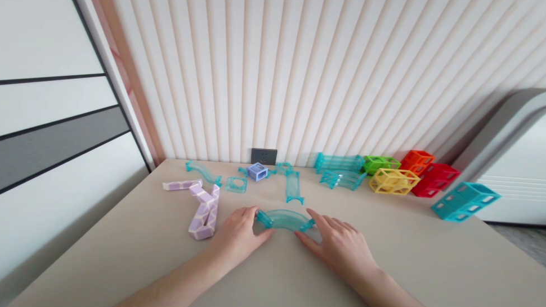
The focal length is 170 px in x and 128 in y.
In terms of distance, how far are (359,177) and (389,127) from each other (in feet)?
0.721

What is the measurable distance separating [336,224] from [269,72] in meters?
0.463

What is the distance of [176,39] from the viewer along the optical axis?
0.336 m

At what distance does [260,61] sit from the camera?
379 mm

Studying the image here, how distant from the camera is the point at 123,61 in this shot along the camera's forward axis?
1.215ft

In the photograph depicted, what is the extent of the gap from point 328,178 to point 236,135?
1.109 ft

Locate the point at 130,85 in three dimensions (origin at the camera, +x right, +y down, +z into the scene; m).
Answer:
(-0.386, -0.241, 0.417)

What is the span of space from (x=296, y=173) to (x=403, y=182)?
1.004 feet

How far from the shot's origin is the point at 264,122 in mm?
514

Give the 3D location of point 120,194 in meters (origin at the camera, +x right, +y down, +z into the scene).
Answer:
(-0.406, 0.143, 0.462)

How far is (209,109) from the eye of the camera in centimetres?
48.0

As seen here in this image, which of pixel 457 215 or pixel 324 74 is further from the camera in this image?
pixel 457 215

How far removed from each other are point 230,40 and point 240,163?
0.486 m

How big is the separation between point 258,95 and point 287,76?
97 mm

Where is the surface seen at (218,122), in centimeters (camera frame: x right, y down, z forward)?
(-17.1, -12.5, 51.6)

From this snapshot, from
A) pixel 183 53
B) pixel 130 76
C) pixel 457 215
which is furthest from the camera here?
pixel 457 215

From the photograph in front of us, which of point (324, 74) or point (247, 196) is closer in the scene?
point (324, 74)

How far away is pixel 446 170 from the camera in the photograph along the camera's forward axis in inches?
20.33

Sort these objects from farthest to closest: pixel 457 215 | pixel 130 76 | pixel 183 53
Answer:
pixel 457 215, pixel 130 76, pixel 183 53

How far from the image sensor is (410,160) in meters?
0.612

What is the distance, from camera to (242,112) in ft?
1.597

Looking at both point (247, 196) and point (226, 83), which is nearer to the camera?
point (226, 83)

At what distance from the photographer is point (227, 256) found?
310 mm
